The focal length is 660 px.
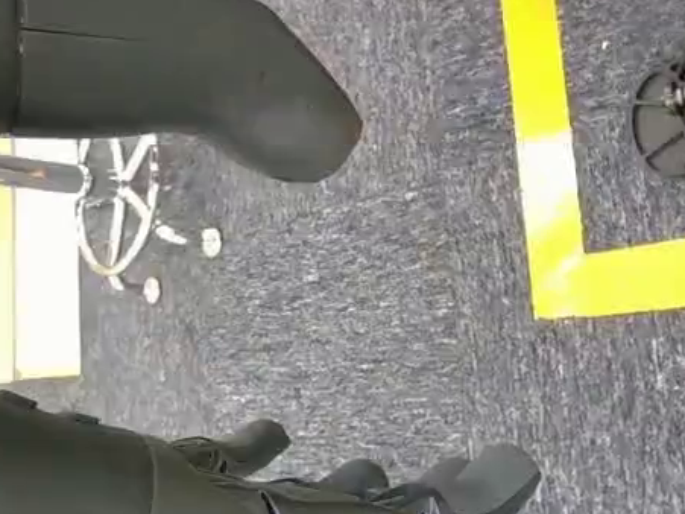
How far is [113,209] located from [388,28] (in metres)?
0.620

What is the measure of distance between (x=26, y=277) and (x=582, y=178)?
1.083 meters

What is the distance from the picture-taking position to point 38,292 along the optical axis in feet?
4.234

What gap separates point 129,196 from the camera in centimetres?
113.6

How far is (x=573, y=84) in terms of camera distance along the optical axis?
25.34 inches

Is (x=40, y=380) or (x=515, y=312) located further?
(x=40, y=380)

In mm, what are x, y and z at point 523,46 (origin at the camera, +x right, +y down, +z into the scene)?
(185, -215, 680)

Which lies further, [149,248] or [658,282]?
[149,248]

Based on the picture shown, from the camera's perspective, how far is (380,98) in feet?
2.633

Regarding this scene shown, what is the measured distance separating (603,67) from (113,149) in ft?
2.822

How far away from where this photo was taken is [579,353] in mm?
625

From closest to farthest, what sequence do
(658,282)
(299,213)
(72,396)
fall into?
(658,282), (299,213), (72,396)

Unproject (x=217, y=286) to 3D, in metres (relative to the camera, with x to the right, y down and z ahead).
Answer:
(-0.187, 0.045, 0.994)

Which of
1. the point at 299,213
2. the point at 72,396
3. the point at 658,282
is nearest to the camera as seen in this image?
the point at 658,282

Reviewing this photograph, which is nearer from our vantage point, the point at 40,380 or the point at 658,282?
the point at 658,282

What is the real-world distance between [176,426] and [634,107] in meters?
0.813

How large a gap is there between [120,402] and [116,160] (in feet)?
1.402

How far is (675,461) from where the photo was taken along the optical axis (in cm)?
56.0

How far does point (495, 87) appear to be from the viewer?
27.53 inches

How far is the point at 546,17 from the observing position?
2.182 feet

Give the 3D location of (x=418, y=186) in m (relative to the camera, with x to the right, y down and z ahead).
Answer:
(0.088, -0.081, 0.762)

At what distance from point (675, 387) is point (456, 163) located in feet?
1.045

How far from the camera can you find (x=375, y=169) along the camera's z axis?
80.4cm
